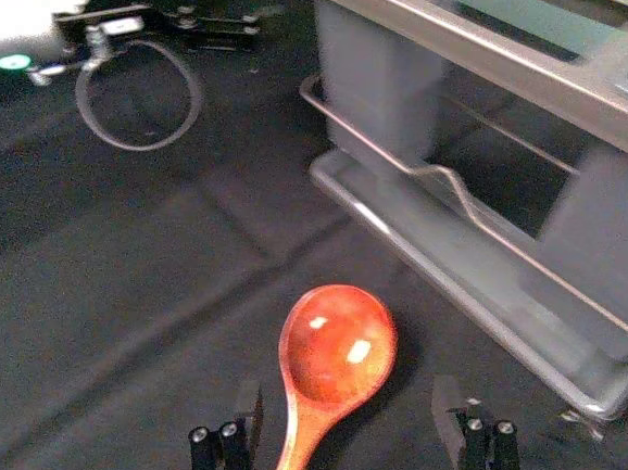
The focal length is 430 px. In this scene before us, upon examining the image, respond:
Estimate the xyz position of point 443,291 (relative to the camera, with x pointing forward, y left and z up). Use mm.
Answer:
(264, -80, -35)

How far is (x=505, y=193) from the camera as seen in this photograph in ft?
1.032

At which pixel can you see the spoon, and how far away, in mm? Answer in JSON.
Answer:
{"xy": [336, 346], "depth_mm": 245}

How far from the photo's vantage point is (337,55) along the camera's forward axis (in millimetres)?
234

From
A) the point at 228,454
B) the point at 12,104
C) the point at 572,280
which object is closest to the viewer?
the point at 228,454

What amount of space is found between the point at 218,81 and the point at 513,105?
0.888 feet

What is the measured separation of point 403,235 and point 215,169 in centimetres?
16.1

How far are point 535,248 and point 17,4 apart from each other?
325 millimetres

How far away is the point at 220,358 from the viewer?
26.2 centimetres

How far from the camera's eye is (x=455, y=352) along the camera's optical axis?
0.823 feet

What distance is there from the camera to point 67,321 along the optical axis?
11.21 inches

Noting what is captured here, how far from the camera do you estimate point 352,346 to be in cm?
24.3

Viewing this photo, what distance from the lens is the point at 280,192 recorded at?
13.00 inches

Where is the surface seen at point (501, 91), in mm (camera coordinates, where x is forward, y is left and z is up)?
(378, -168, 128)

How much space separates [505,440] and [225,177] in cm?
27.3

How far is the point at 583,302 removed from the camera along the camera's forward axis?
19.1 cm

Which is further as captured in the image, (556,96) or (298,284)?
(298,284)

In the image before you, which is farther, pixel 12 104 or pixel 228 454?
pixel 12 104
